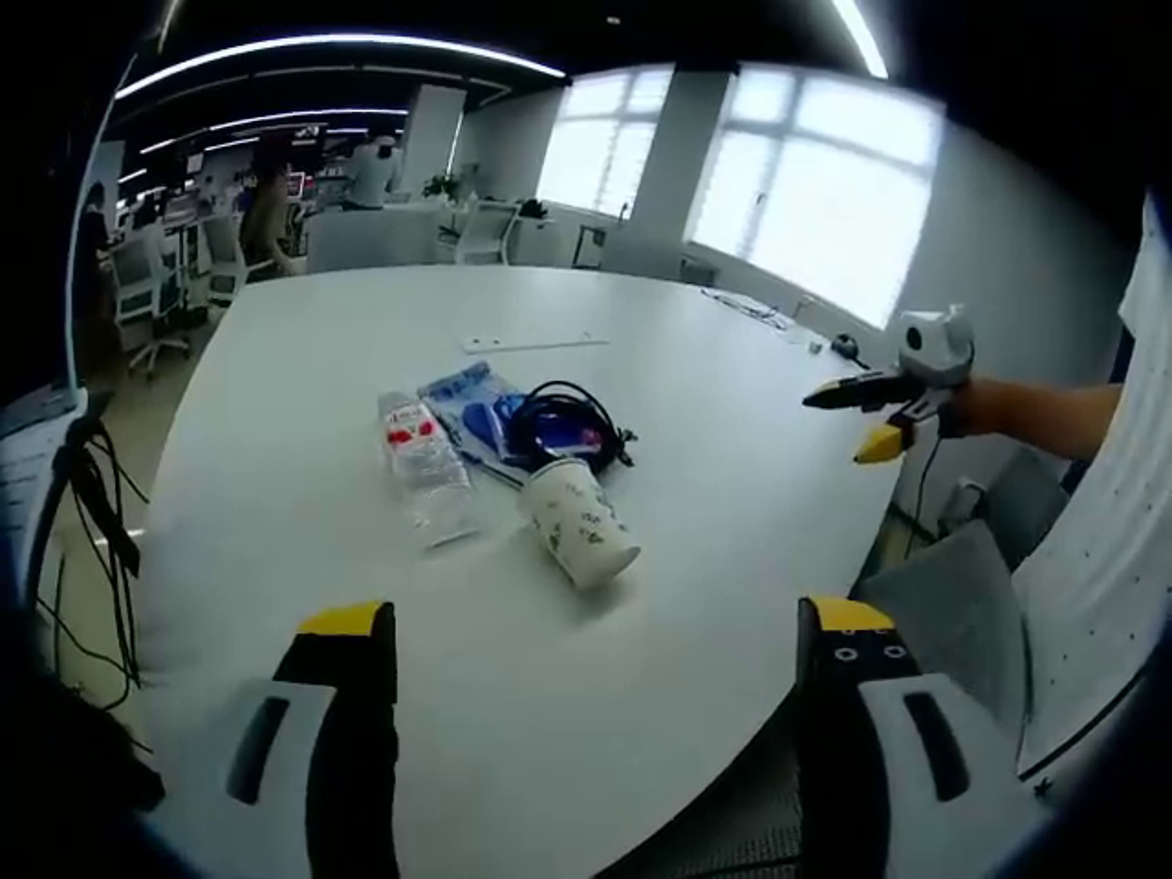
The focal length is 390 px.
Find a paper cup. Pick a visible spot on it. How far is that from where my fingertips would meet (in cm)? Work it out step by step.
Where the fingertips would meet: pixel (589, 585), depth ~ 12.4 cm
Paper cup: pixel (563, 499), depth ~ 26.9 cm
Ahead = object depth - fingertip depth = 26.9 - 12.4 = 14.5 cm
Right of the fingertips ~ -2.1 cm
Down from the fingertips ~ -0.6 cm
Straight-line distance = sqrt(ahead**2 + right**2 + down**2) = sqrt(14.5**2 + (-2.1)**2 + (-0.6)**2) = 14.7 cm
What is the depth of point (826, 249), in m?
2.031
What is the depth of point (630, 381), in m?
0.607
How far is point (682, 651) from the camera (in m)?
0.250
